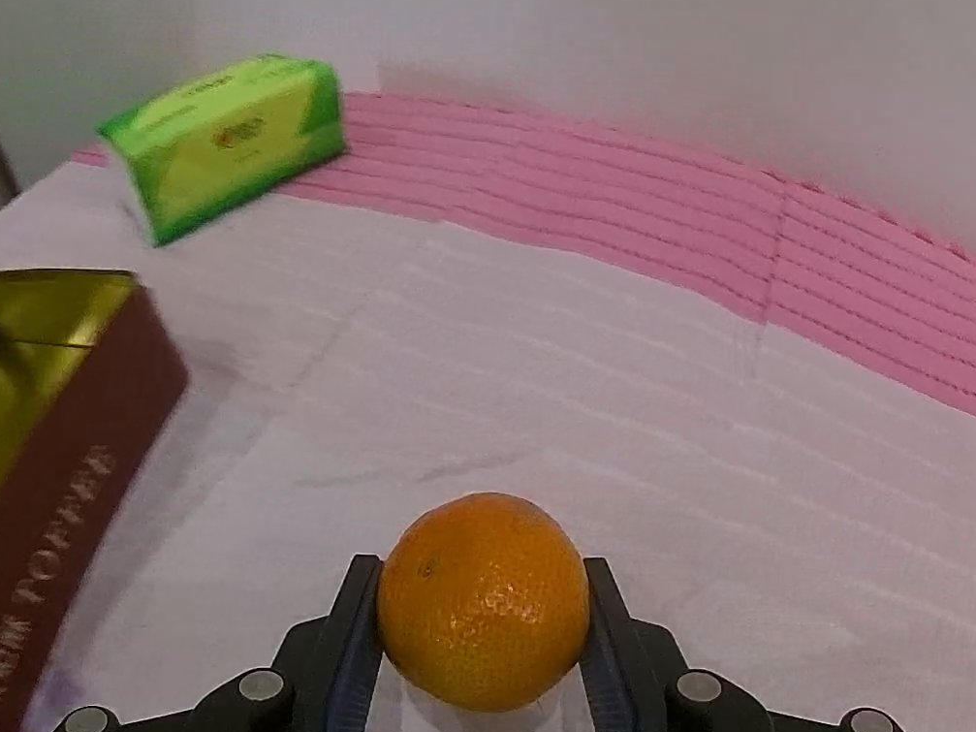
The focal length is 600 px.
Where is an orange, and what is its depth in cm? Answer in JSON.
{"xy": [482, 589], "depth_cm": 9.3}
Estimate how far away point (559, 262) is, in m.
0.254
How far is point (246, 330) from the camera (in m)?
0.237
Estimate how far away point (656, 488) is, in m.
0.180
